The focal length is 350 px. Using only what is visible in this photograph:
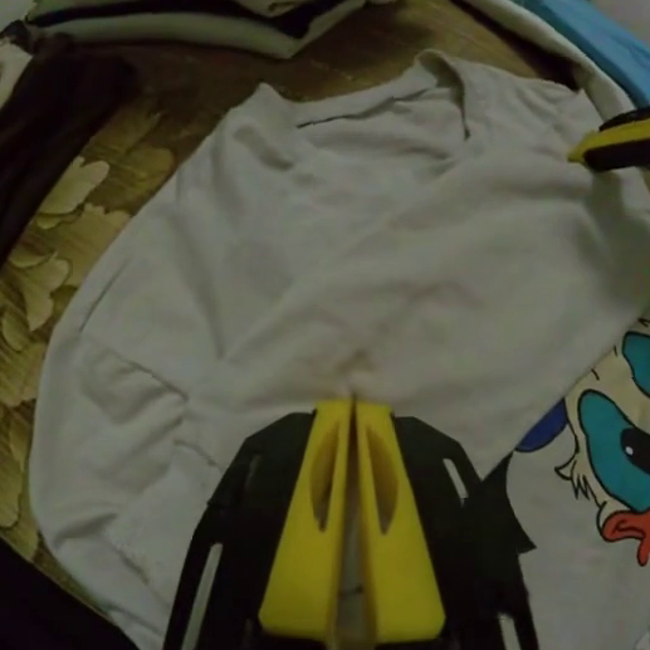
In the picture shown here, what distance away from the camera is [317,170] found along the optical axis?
240mm

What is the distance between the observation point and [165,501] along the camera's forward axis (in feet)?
0.50

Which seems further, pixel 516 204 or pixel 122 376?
pixel 516 204

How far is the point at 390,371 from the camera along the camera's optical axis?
7.65 inches

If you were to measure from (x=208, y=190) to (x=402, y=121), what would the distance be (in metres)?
0.17

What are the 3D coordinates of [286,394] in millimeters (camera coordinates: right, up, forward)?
(-20, -35, 180)

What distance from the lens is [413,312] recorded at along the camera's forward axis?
0.678 ft

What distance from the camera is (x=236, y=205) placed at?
21.0cm

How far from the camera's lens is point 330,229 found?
0.22 m

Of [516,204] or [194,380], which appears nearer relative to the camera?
[194,380]

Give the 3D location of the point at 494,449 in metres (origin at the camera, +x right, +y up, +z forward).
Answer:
(0.105, -0.072, 0.191)

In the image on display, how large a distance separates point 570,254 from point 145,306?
300 mm

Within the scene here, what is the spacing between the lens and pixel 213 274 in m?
0.20

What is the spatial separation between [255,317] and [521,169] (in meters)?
0.25

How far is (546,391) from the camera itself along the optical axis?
0.21m

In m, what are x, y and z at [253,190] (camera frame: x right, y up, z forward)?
(-0.044, 0.083, 0.215)

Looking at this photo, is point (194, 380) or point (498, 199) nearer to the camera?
point (194, 380)

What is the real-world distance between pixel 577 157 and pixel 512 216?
0.461ft

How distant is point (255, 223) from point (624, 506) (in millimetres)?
337

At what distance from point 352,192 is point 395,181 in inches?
1.36

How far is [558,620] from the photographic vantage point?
6.10 inches
